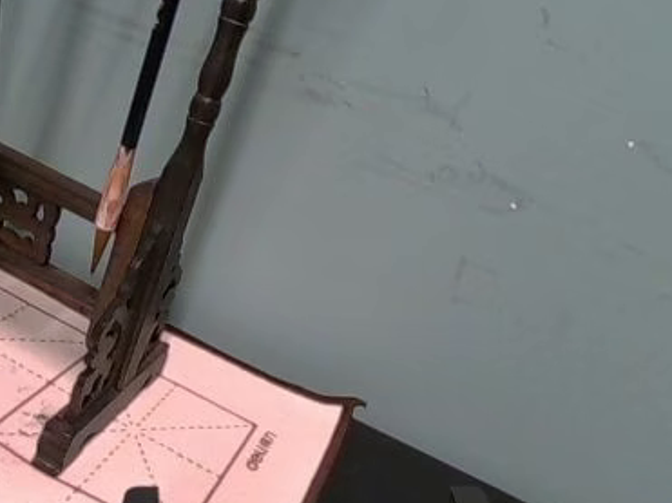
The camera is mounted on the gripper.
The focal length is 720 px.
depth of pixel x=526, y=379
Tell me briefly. Estimated at 409mm.
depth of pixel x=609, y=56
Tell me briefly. Estimated at 358mm.
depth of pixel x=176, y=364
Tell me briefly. Estimated at 397mm.
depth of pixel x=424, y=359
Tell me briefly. Estimated at 416mm.
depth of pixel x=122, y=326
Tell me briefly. Estimated at 302mm.
